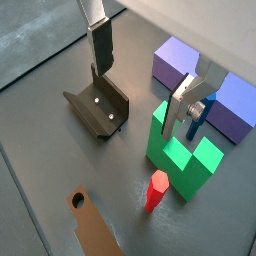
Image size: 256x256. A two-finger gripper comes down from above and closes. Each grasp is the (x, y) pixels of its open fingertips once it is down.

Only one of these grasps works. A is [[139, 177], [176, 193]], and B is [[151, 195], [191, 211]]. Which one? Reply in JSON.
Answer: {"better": "A", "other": "finger_hits_object"}

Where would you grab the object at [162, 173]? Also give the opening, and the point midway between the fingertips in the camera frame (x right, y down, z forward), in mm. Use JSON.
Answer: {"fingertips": [[142, 180], [170, 202]], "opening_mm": 44, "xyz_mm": [43, 66, 214]}

